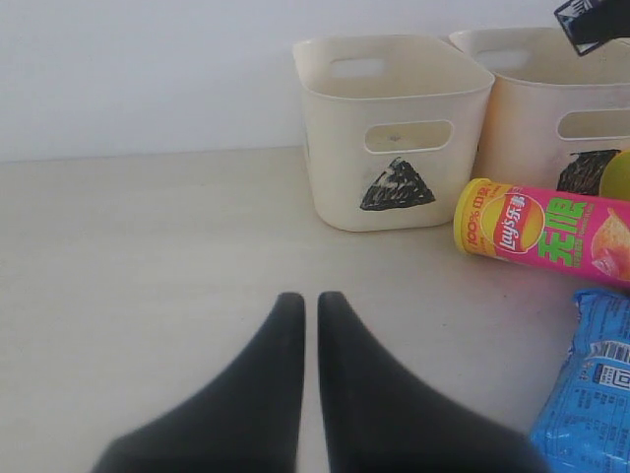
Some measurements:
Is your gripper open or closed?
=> Nearly closed, with a small gap
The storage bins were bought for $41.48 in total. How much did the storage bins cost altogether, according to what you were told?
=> The storage bins cost $41.48 in total.
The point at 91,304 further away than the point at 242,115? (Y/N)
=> N
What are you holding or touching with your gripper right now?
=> I'm not holding or touching anything.
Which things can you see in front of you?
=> I can see two cream-coloured bins, a pink Lay's chip tube, a blue packet and part of a yellow object on a pale tabletop.
